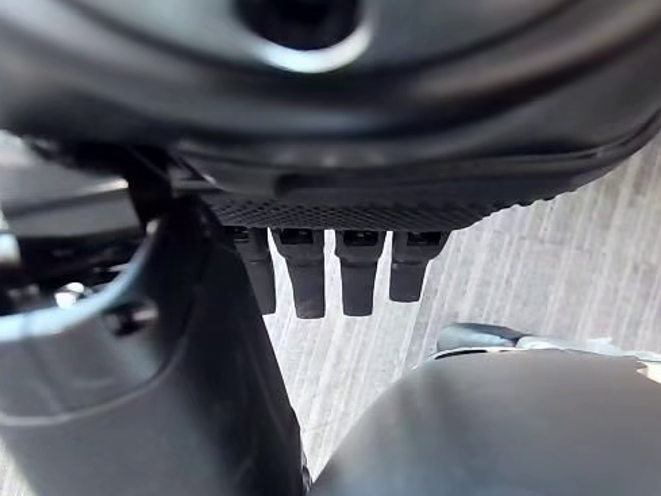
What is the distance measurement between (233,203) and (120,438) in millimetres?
43

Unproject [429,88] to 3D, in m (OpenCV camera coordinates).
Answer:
(0.013, -0.021, 0.053)

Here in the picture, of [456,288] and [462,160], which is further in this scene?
[456,288]

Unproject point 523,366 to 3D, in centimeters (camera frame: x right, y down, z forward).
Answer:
(6.2, 3.8, 12.6)

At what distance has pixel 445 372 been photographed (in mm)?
123

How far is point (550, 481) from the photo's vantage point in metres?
0.078

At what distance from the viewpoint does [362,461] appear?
83 mm

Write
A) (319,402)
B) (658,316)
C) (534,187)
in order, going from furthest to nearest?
1. (319,402)
2. (658,316)
3. (534,187)

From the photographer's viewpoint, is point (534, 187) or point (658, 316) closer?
point (534, 187)

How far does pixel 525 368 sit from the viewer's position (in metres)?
0.125

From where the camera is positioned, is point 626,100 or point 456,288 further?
point 456,288

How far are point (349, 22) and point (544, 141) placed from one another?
0.034m

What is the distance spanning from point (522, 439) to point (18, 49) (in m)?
0.111

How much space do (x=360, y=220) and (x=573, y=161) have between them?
0.134 ft

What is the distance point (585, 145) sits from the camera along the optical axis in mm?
64

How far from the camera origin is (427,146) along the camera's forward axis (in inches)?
2.35

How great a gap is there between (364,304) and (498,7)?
11.9cm

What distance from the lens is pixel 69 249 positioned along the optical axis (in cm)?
5.6

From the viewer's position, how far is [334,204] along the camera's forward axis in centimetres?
8.0

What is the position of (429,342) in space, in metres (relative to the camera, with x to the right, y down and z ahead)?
(0.155, 0.148, 0.621)

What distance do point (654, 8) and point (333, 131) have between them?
0.043 metres

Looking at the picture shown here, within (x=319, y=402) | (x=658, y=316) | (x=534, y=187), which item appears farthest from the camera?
(x=319, y=402)

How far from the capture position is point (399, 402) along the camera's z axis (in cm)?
10.6
